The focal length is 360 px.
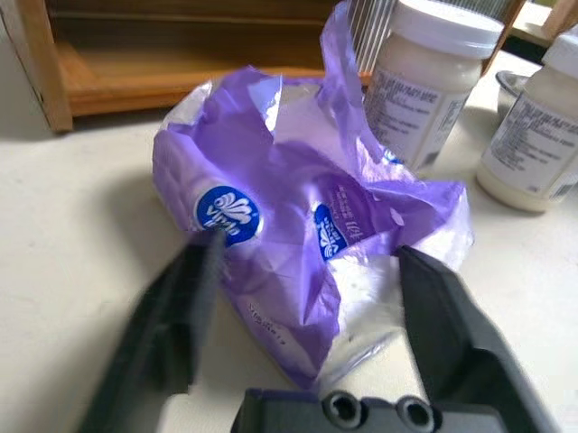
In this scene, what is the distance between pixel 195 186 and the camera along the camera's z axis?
124 mm

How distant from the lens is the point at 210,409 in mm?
110

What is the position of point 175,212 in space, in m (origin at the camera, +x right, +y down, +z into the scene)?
(-0.044, -0.002, 0.140)

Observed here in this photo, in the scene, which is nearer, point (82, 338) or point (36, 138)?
point (82, 338)

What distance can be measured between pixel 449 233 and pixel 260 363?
79mm

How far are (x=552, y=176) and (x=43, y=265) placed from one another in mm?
268

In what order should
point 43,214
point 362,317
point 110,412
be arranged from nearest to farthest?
point 110,412
point 362,317
point 43,214

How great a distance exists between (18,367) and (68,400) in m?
0.020

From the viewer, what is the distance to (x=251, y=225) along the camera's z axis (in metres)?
0.116

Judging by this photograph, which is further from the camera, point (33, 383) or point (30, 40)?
point (30, 40)

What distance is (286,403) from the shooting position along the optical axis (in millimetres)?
61

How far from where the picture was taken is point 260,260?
0.110m

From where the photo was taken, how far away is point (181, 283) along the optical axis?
3.22 inches

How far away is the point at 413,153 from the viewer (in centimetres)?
20.9

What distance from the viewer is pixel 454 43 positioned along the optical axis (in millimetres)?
168

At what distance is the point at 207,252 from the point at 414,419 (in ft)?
0.202

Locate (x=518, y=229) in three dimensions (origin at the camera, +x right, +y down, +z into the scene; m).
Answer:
(0.142, 0.007, 0.217)

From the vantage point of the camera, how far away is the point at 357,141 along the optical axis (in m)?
0.140

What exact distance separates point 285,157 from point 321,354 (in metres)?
0.067

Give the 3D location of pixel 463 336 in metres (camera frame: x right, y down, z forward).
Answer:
(0.037, 0.025, 0.076)

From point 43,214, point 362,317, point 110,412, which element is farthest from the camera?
point 43,214

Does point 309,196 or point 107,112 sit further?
point 107,112

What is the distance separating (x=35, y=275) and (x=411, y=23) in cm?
20.0
